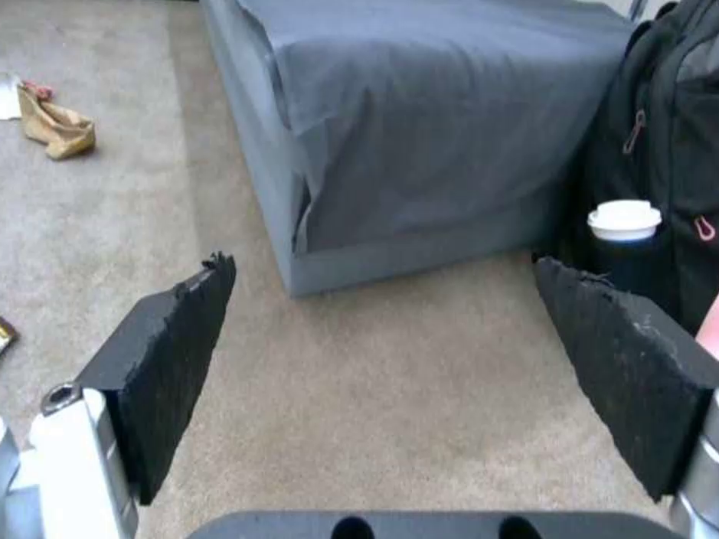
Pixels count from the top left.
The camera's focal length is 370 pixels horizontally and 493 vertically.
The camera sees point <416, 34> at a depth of 45.0 centimetres.
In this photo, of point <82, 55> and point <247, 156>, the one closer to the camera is point <247, 156>.
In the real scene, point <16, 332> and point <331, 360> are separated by 41.3 centimetres, point to point.
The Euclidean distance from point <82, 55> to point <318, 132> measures 107.8 centimetres.
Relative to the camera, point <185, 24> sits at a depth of 138.0 centimetres.
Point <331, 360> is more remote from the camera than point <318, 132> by 13.6 centimetres.
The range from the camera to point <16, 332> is 48.3 centimetres.
